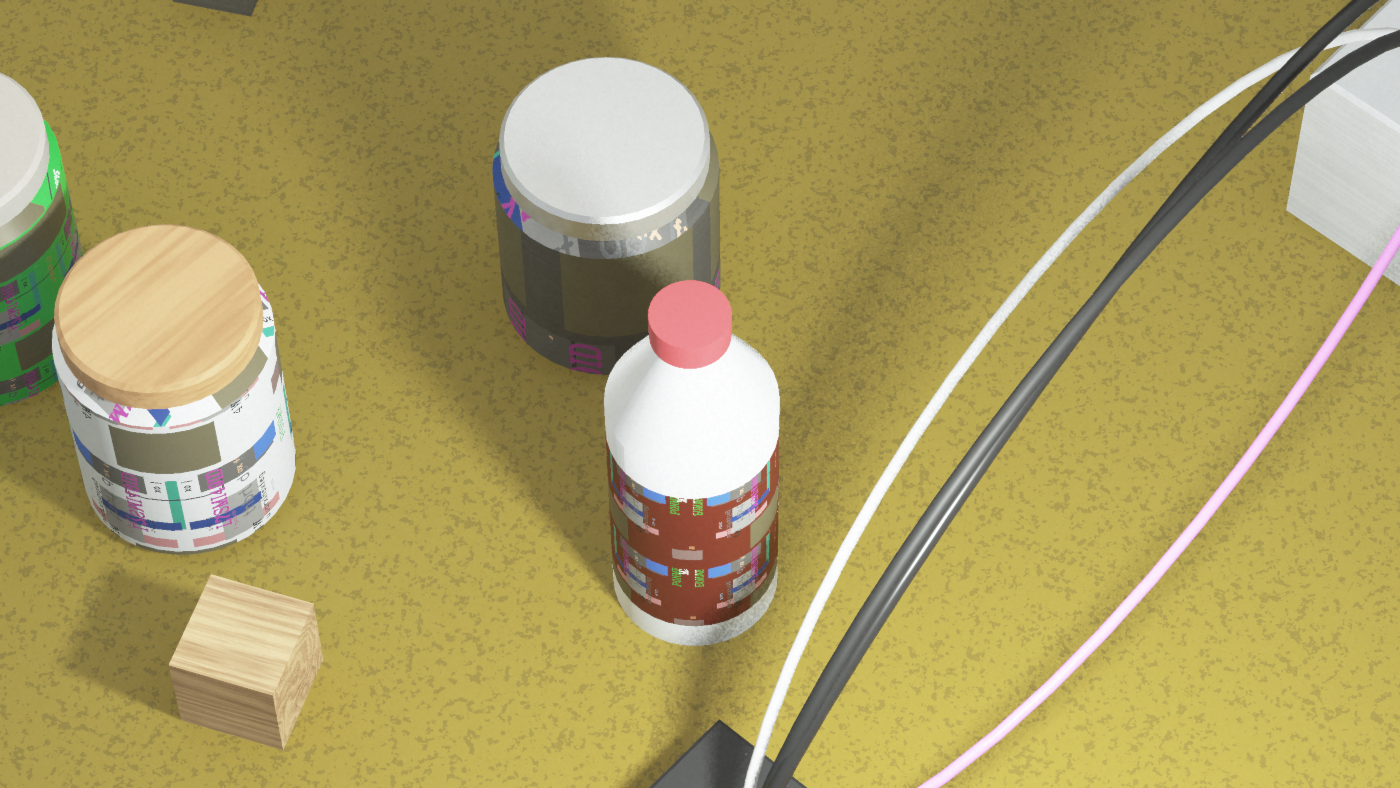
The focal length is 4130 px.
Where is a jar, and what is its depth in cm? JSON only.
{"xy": [602, 206], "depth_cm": 160.0}
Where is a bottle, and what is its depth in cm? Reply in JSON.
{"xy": [693, 472], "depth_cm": 150.9}
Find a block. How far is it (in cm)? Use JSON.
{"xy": [246, 661], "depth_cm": 156.1}
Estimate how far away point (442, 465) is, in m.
1.660
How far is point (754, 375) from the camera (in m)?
1.512
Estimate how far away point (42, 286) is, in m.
1.628
